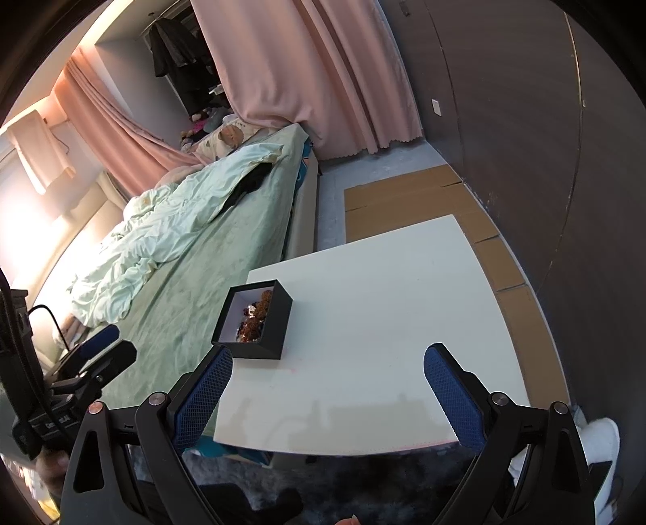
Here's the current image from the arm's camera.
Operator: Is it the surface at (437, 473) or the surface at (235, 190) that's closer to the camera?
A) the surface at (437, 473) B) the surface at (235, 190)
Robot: A) the surface at (437, 473)
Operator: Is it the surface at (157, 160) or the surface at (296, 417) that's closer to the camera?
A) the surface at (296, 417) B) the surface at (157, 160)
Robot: A) the surface at (296, 417)
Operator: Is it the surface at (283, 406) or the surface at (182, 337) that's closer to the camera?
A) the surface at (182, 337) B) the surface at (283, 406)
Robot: B) the surface at (283, 406)
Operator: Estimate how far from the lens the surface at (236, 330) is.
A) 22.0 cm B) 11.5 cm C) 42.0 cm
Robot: C) 42.0 cm
